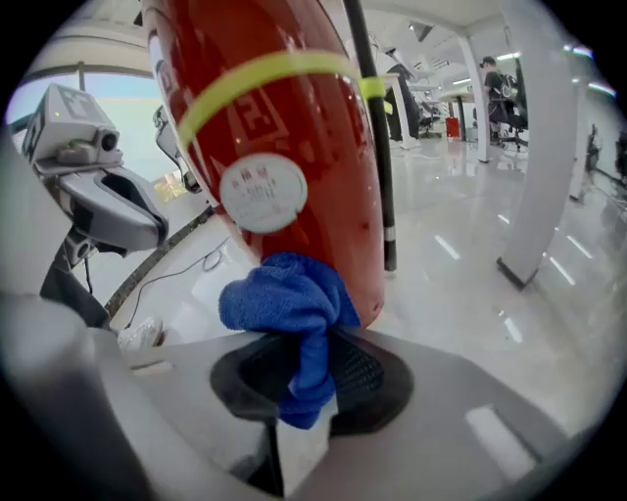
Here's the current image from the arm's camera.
the spot at pixel x=311, y=285 depth (from camera) (mm): 94
blue cloth (x, y): x=294, y=313
